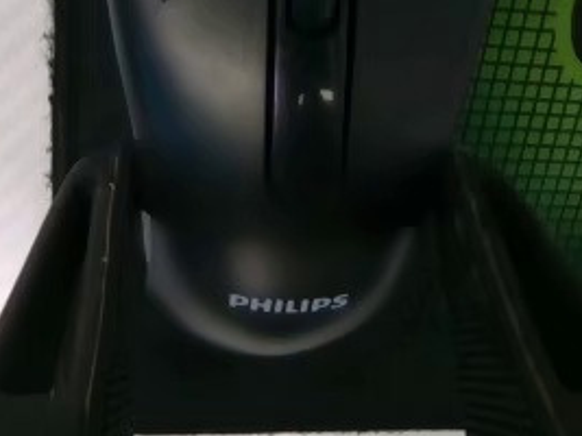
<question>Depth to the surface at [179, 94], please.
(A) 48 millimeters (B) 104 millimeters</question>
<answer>(B)</answer>
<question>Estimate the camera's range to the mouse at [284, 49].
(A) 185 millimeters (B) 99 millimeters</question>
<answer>(B)</answer>
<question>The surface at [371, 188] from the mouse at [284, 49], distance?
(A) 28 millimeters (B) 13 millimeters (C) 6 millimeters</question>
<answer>(A)</answer>
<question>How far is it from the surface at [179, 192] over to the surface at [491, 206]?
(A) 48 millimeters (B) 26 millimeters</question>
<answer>(A)</answer>
